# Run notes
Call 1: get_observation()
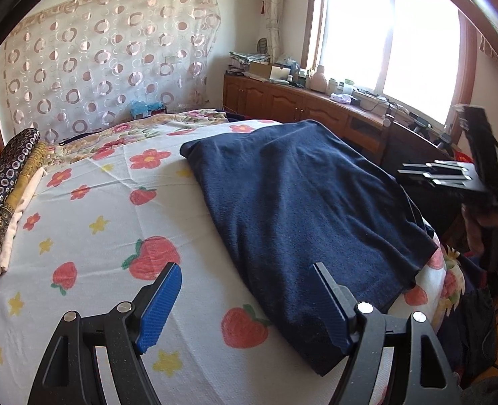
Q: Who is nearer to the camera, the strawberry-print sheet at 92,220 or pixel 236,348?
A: Pixel 236,348
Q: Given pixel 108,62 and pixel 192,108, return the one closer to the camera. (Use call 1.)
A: Pixel 108,62
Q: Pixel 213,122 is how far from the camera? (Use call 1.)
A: Approximately 116.4 cm
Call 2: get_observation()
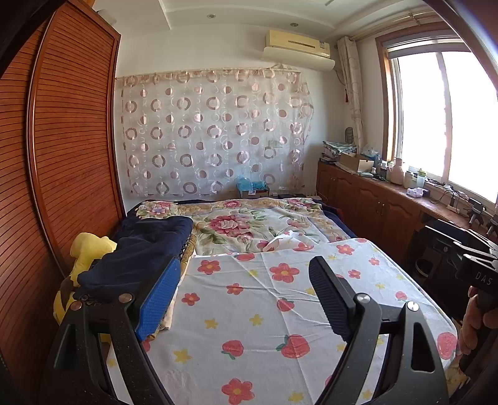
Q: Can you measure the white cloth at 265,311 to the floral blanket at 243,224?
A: Approximately 83.8 cm
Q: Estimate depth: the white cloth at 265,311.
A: Approximately 30.5 cm
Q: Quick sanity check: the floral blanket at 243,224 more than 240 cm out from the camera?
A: No
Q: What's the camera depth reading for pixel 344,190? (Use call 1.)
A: Approximately 24.5 cm
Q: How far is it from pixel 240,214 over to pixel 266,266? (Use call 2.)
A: Approximately 85.9 cm
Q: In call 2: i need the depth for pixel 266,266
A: Approximately 42.2 cm
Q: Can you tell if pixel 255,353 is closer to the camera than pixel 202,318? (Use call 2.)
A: Yes
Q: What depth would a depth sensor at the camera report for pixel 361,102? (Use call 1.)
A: Approximately 121.0 cm
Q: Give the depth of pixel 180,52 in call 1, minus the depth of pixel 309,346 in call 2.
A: 121.2 cm
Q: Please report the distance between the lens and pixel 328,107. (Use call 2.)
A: Approximately 188.0 cm
